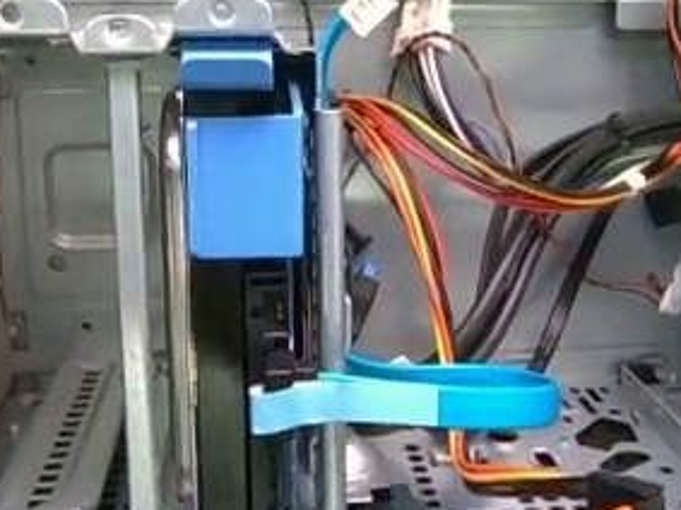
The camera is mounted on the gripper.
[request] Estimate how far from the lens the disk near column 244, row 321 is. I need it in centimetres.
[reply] 18.6
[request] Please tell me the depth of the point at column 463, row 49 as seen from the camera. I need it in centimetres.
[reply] 32.1
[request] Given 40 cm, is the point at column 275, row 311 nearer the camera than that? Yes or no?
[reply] Yes.
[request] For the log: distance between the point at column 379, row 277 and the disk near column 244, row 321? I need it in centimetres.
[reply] 15.2
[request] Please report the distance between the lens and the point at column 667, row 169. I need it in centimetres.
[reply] 29.0
